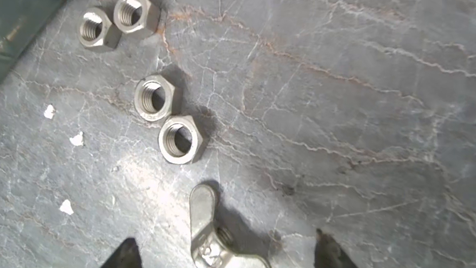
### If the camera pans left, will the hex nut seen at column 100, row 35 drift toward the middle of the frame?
yes

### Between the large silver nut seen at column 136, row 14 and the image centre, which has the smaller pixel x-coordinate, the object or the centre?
the object

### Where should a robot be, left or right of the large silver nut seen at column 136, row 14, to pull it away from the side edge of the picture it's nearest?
right

